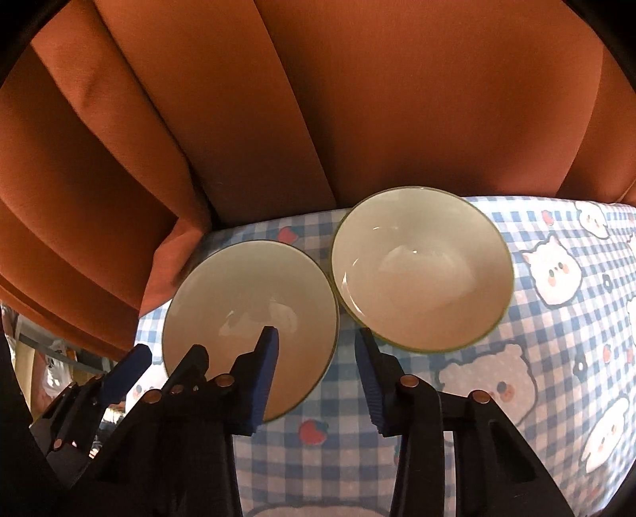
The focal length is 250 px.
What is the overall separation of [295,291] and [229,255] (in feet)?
0.18

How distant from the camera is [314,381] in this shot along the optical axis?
0.12 meters

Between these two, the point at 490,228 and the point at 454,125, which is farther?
the point at 454,125

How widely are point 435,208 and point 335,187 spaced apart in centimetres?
11.0

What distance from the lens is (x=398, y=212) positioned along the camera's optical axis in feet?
0.57

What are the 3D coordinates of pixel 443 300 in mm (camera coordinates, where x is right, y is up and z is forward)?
(95, -21, 167)

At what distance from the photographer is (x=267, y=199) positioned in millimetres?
239

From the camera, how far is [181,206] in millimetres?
179

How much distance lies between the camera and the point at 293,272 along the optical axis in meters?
0.16

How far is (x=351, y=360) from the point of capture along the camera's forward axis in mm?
184

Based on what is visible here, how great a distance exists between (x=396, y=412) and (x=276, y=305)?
0.419 feet

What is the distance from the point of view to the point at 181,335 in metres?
0.16

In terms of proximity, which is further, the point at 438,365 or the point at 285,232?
the point at 285,232

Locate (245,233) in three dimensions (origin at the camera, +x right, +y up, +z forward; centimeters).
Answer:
(-8.1, 4.6, 27.1)

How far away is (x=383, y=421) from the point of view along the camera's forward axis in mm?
64

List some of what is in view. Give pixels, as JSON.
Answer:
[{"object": "tabletop", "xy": [517, 398]}]

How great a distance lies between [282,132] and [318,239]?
0.12m

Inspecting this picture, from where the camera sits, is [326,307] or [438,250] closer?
[326,307]
